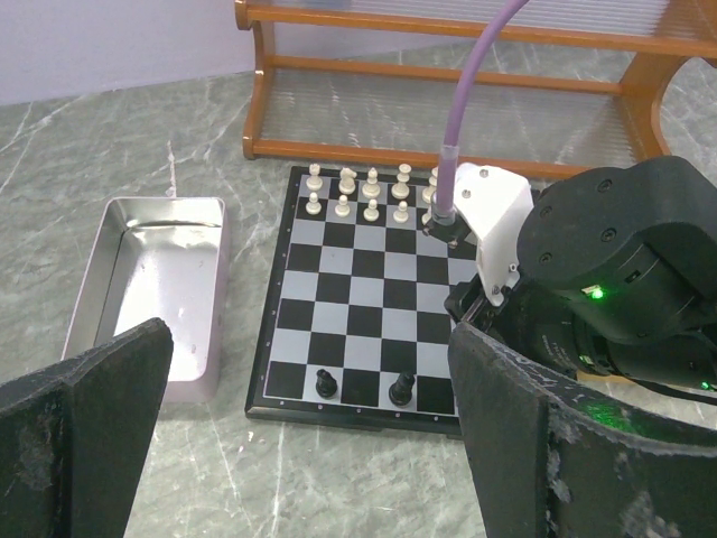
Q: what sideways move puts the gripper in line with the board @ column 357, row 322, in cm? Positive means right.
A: 3.2
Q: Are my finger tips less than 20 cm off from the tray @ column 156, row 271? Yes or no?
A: No
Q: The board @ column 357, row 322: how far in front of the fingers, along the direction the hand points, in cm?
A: 16.3
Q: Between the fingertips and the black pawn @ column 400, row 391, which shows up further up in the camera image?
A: The fingertips
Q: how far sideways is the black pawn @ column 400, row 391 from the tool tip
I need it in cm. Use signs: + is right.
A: 6.4
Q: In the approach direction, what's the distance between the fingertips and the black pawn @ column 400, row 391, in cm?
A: 9.2
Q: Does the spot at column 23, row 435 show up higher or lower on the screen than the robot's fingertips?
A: Lower
